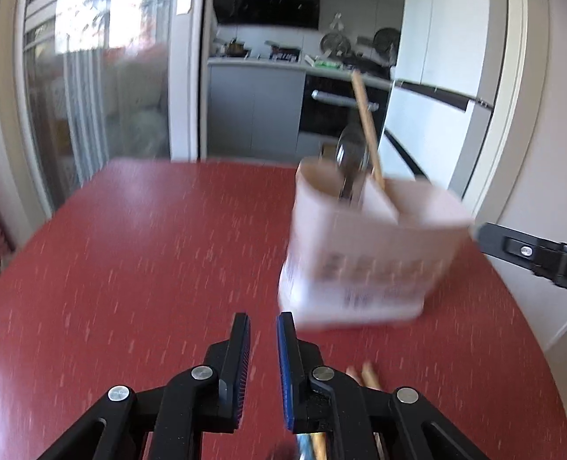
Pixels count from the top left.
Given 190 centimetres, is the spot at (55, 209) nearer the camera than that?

Yes

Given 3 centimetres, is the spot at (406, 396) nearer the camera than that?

No

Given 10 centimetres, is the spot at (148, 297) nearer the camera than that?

No

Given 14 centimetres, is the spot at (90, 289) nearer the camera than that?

No

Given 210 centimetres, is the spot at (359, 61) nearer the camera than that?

Yes

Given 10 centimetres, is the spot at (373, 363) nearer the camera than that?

No

